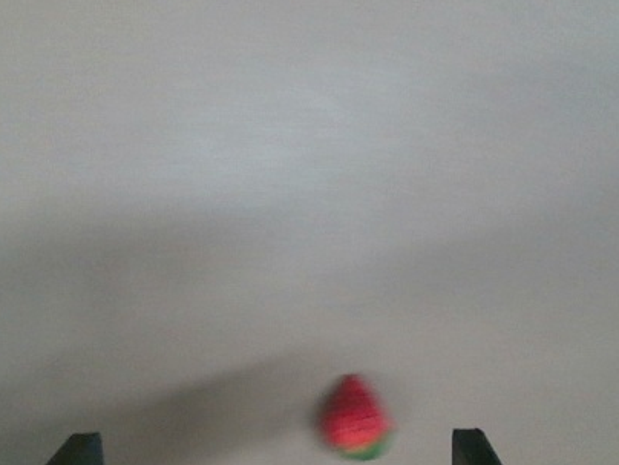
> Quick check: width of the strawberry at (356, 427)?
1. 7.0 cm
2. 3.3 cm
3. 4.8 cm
2
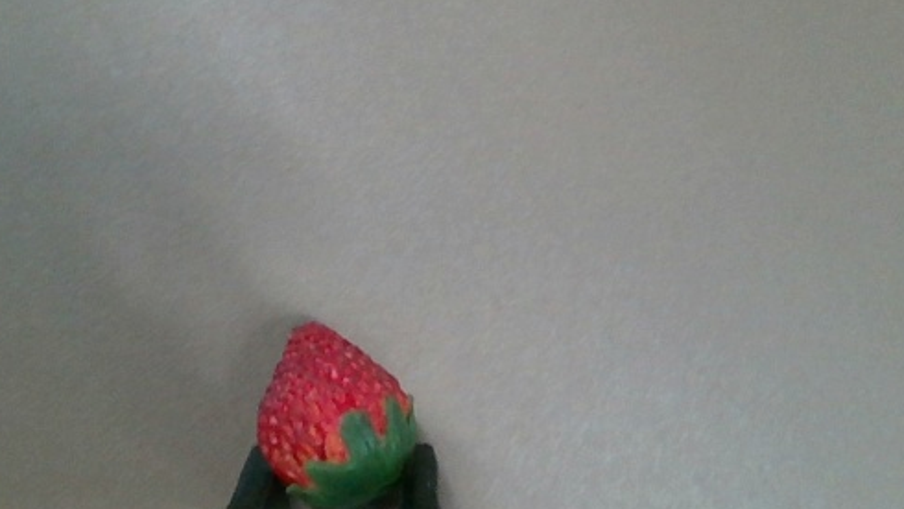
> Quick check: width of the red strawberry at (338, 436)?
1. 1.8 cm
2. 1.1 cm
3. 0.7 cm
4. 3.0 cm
4
